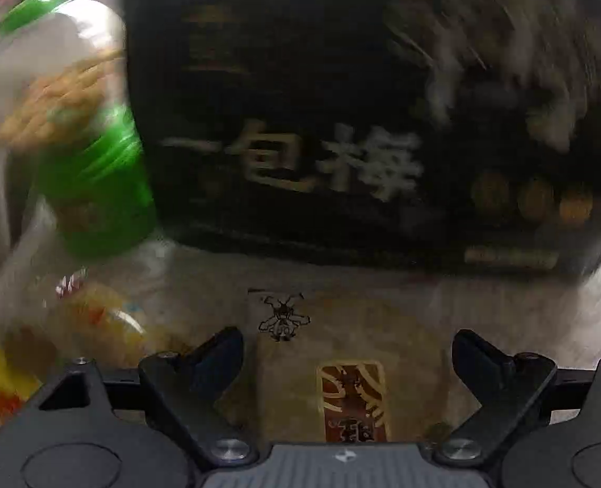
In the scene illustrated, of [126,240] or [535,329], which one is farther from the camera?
[126,240]

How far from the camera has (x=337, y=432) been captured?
130 millimetres

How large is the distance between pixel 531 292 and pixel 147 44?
214mm

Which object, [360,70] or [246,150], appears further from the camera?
[246,150]

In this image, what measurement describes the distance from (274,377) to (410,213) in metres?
0.086

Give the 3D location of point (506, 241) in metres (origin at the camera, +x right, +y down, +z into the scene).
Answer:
(0.090, -0.001, 0.154)

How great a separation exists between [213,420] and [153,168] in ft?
0.454

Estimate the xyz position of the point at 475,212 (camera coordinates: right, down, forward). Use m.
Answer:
(0.072, -0.013, 0.149)

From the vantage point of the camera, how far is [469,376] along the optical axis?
10.6 centimetres

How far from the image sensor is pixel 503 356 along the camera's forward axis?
3.61 inches

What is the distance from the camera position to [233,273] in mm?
210

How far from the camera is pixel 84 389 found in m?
0.074

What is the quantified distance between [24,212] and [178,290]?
0.136 metres

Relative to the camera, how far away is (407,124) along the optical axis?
0.132m

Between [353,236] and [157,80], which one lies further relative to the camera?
[353,236]

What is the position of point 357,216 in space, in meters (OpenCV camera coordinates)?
(0.024, -0.012, 0.162)

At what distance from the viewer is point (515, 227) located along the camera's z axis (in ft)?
0.490

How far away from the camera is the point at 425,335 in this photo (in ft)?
0.544

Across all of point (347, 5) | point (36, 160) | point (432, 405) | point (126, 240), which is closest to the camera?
point (347, 5)

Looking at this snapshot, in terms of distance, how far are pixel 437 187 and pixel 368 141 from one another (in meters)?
0.033

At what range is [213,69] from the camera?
0.134 metres

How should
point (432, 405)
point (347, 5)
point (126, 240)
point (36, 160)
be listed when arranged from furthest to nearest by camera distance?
point (126, 240) > point (36, 160) > point (432, 405) > point (347, 5)
